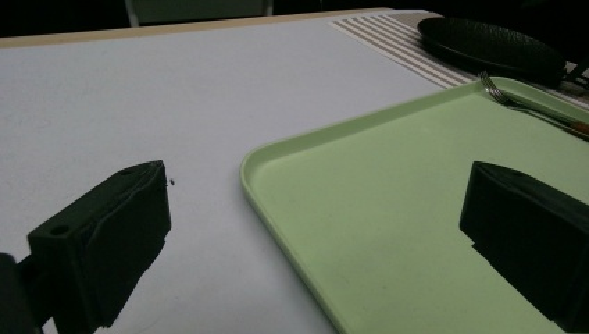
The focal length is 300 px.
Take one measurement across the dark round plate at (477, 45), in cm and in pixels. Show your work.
Real size ≈ 19.7 cm
Edge pixels: (422, 36), (565, 64)
Size in pixels = √((565 - 422)² + (64 - 36)²) = 146 px
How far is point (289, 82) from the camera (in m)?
0.338
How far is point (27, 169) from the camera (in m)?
0.210
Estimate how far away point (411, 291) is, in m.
0.168
